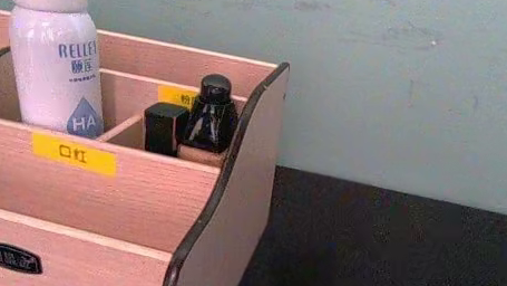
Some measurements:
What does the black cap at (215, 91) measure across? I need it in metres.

0.016 m

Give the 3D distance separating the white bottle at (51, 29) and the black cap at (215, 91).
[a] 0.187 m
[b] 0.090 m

[b] 0.090 m

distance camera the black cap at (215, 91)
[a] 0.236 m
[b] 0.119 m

[a] 0.236 m

